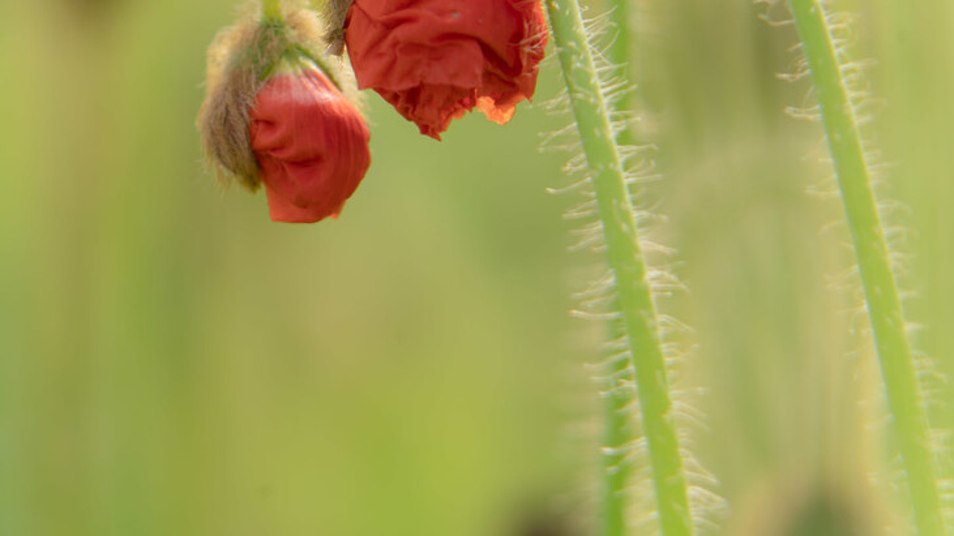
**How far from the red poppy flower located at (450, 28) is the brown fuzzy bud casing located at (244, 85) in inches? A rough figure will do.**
1 inch

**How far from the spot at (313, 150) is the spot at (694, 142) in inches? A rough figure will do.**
6 inches

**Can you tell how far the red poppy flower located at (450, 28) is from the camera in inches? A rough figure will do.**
7 inches

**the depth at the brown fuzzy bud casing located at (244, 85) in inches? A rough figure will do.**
7 inches

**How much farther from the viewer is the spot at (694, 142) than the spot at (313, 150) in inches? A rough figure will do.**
5 inches

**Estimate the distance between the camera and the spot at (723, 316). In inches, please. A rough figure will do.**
12 inches

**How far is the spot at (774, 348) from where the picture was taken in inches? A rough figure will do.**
12 inches

